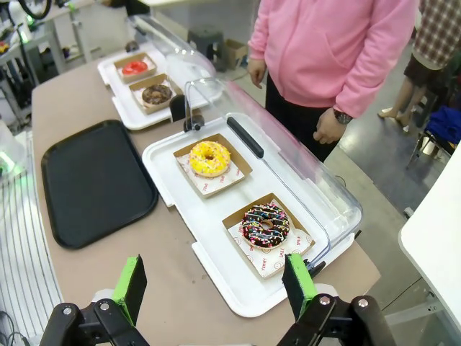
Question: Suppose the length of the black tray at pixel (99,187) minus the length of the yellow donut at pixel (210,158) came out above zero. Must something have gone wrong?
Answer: No.

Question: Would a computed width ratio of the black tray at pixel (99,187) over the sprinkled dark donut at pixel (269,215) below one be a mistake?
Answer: Yes.

